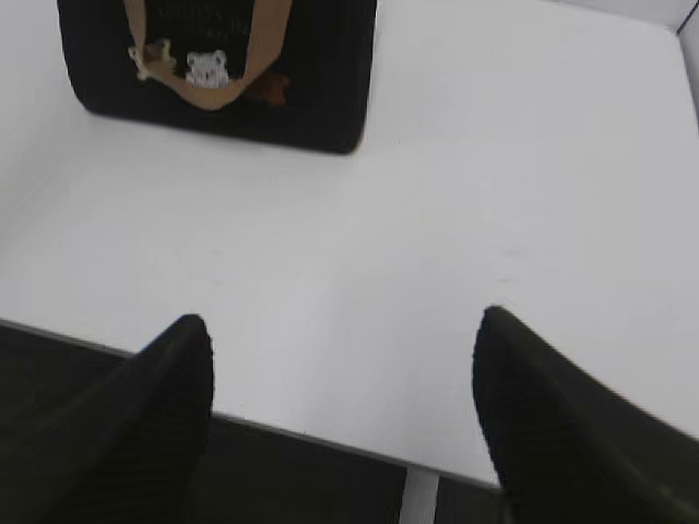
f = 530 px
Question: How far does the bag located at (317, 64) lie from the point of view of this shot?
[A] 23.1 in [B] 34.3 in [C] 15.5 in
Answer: [C]

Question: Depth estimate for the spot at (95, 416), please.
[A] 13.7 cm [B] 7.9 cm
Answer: [B]

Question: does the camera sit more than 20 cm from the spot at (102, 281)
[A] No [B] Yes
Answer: [B]

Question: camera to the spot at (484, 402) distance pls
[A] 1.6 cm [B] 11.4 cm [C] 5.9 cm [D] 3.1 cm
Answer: [B]

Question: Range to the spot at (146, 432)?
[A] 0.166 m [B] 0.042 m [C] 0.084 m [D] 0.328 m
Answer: [C]

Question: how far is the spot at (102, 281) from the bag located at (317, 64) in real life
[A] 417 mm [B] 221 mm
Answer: [B]

